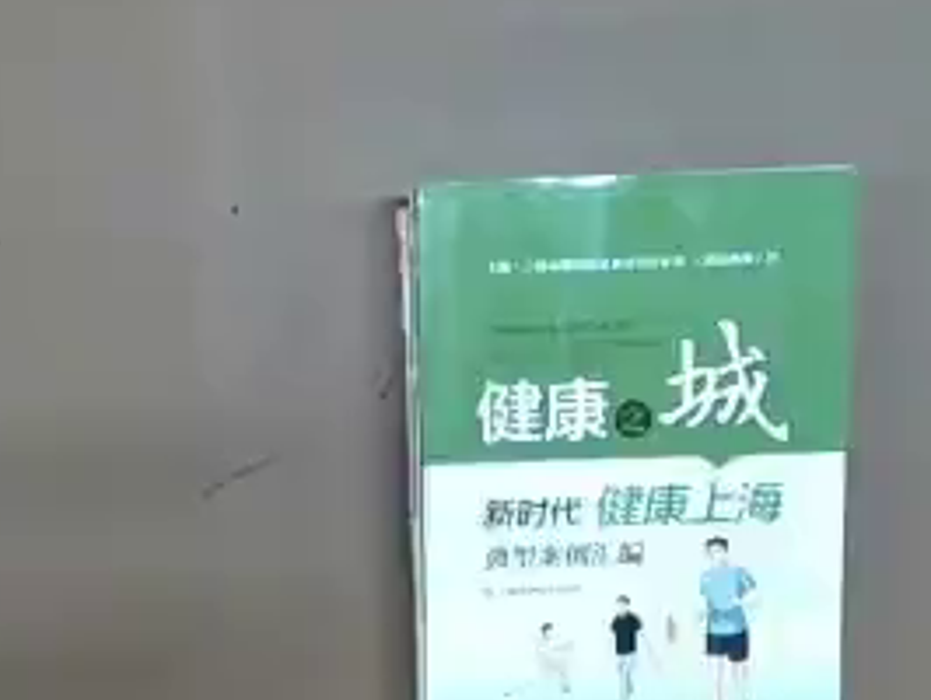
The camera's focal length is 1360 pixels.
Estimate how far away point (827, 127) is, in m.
0.566
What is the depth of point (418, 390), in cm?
55.2
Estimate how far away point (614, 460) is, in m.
0.551
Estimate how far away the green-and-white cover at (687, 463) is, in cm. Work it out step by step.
True size ≈ 17.5 cm
Endpoints: (414, 463), (845, 463)
Apparent size = 845 - 414 = 431 px
Distance = focal length × true size / apparent size = 1360 × 17.5 / 431 = 55.2 cm
